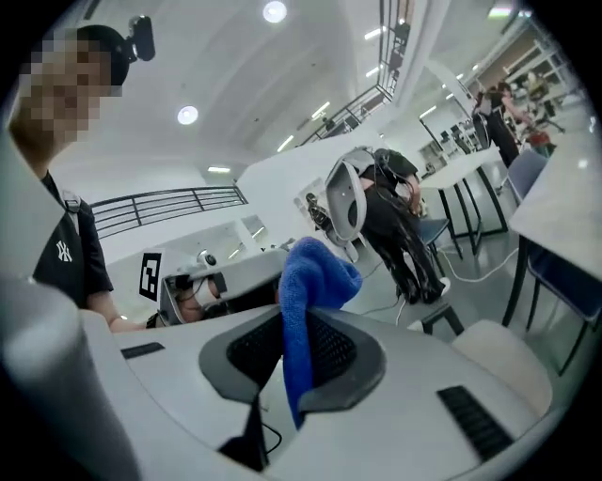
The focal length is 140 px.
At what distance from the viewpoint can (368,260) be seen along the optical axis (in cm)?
242.7

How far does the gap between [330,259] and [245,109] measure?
19.483 ft

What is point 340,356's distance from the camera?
0.06 m

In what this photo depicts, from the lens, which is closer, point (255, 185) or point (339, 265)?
point (339, 265)

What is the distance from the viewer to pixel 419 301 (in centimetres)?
98.9

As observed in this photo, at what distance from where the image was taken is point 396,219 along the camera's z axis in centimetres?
74.6

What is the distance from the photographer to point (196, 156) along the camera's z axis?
3702 millimetres

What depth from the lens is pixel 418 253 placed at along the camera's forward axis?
2.507 feet

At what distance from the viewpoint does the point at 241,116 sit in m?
3.84

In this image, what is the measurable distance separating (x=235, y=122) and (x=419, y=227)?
19.754ft

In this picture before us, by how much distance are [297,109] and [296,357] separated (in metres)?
6.88

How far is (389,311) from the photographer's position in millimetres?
1197

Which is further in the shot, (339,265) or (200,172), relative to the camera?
(200,172)

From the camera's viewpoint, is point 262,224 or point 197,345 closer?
point 197,345

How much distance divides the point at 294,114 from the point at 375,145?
4.06 meters

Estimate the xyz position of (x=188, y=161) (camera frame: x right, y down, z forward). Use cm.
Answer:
(-352.3, -242.3, 348.9)

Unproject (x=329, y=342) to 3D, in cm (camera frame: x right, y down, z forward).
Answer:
(1.7, 6.2, 7.2)
